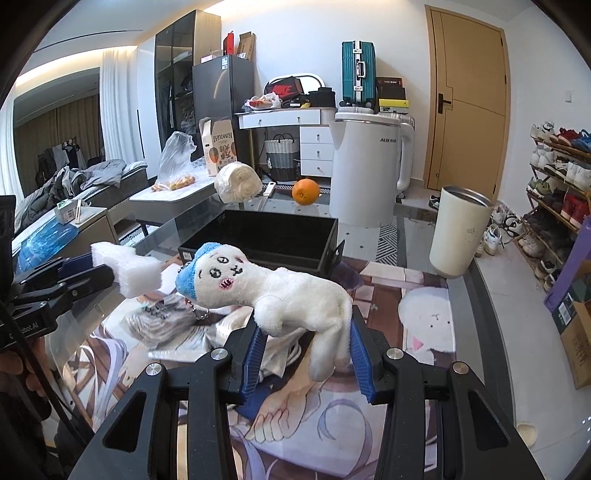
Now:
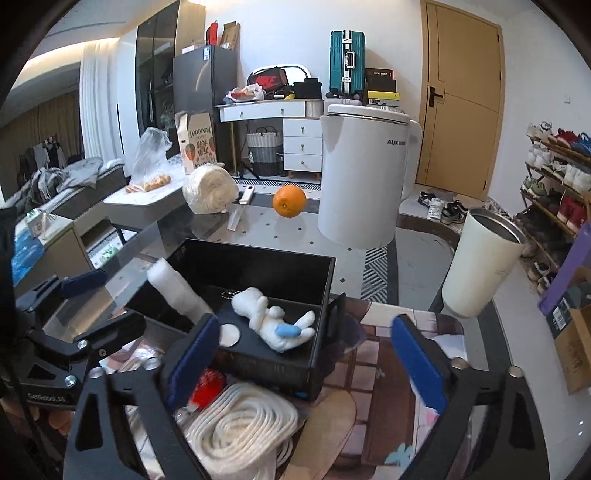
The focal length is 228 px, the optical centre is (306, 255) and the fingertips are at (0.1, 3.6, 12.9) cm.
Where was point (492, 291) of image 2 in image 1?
[469, 250]
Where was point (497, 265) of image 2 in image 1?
[467, 225]
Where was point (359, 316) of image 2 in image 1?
[358, 269]
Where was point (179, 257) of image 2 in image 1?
[220, 221]
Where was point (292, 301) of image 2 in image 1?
[304, 257]
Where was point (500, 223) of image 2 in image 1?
[471, 196]
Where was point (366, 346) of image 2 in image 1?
[363, 289]
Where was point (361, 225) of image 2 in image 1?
[363, 208]
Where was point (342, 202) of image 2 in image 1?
[347, 192]
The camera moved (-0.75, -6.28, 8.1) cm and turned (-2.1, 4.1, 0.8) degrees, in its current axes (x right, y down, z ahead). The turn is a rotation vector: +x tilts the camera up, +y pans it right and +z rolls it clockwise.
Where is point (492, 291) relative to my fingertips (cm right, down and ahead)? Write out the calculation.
Match in image 1: (469, 250)
Lens distortion: too large to triangulate
Depth by eye ≈ 19.9 cm
Right of the camera ≈ 22.1 cm
Down from the camera ≈ 4.2 cm
From the fingertips = (right, down, depth) - fingertips = (22.1, 4.2, 19.9) - (0.1, 3.6, 12.9) = (22.0, 0.6, 7.0) cm
Between the fingers? no
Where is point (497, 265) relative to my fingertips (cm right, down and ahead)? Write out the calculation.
Match in image 1: (467, 225)
Lens distortion: too large to triangulate
Depth by eye ≈ 17.7 cm
Right of the camera ≈ 20.2 cm
Down from the camera ≈ 1.0 cm
From the fingertips = (right, down, depth) - fingertips = (20.2, 1.0, 17.7) - (0.1, 3.6, 12.9) = (20.1, -2.6, 4.8) cm
Between the fingers? no
